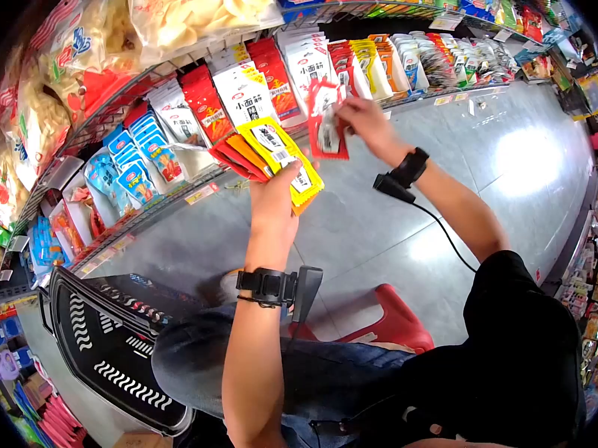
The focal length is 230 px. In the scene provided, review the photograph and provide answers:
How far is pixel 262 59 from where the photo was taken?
0.44 m

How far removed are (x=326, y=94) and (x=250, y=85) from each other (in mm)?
182

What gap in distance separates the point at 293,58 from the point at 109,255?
774 millimetres

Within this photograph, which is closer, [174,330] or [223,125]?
[174,330]

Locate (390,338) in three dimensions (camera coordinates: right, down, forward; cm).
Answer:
(20.6, 25.8, 44.0)

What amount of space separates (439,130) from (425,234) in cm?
43.7

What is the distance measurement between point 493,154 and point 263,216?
1.16 meters

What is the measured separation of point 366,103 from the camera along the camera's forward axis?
1.069 feet

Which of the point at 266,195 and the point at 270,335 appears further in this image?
the point at 266,195

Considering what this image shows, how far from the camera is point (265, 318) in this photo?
0.759ft

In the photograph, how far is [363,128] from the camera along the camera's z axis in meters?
0.32

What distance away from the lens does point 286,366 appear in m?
0.29

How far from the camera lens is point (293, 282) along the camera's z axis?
0.870 feet

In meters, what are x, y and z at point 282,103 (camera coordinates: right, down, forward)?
(-0.043, -0.304, 0.517)

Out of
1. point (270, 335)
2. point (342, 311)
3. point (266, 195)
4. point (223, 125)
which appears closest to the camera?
point (270, 335)

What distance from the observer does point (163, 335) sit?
0.27m

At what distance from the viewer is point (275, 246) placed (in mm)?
259

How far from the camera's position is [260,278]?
0.24 metres

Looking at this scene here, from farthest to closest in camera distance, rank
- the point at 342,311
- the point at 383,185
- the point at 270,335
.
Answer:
the point at 342,311
the point at 383,185
the point at 270,335

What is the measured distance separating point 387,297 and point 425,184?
406mm

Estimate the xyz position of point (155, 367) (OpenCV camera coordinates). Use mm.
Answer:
(-201, 199, 224)

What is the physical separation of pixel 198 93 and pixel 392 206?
0.68 meters
